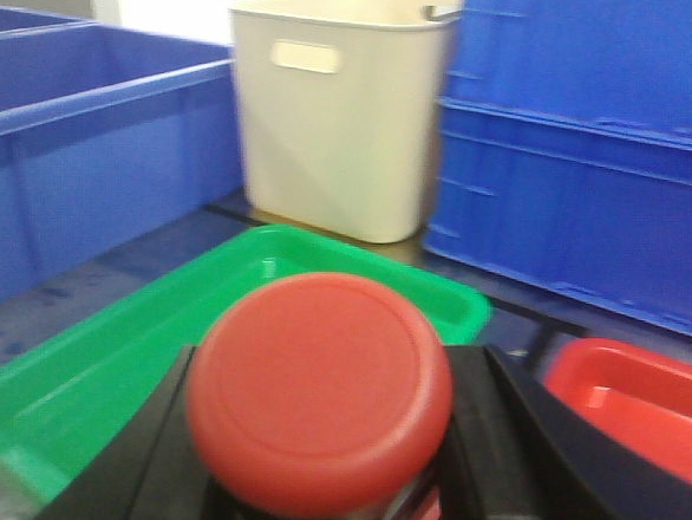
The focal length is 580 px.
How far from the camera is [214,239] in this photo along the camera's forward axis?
25.43 inches

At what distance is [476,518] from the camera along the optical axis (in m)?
0.083

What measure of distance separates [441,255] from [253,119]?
253 mm

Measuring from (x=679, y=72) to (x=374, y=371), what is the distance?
1.478 ft

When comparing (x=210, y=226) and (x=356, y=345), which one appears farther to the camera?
(x=210, y=226)

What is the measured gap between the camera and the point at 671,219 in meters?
0.479

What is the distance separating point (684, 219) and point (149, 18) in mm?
1171

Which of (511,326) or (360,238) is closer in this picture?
(511,326)

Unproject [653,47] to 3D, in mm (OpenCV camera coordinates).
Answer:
(230, -159, 436)

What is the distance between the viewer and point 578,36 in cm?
46.1

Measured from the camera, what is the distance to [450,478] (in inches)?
3.62

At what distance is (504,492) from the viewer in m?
0.085

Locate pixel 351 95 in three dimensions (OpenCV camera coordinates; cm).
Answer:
(0.5, -15.8, 55.5)

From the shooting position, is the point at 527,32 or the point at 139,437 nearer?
the point at 139,437

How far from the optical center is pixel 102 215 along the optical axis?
1.942ft

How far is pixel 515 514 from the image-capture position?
0.271ft

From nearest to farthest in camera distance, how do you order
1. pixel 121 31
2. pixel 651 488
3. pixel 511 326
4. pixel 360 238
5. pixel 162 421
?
pixel 651 488
pixel 162 421
pixel 511 326
pixel 360 238
pixel 121 31

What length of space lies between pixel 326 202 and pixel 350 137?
0.283 ft

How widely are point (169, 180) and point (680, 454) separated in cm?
53.8

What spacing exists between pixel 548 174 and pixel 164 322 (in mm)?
360

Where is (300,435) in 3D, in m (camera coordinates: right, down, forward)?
(-0.006, 0.024, 0.080)

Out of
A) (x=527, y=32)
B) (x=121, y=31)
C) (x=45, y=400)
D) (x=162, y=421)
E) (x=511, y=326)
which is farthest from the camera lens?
(x=121, y=31)

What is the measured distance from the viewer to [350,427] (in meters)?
0.081
